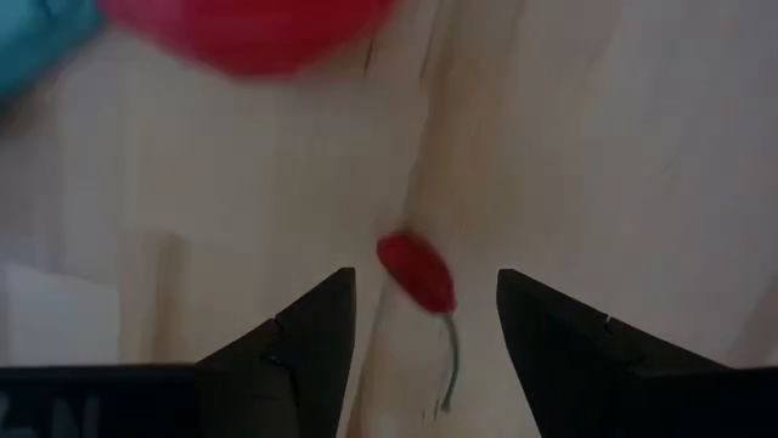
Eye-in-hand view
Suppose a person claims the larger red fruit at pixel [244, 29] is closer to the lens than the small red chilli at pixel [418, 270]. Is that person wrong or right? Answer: right
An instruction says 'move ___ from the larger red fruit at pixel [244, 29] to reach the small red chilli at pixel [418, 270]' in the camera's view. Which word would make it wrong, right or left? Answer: left
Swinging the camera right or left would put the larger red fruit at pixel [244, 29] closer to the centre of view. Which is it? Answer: left
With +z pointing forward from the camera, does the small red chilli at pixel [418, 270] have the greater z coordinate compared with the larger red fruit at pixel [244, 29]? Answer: yes
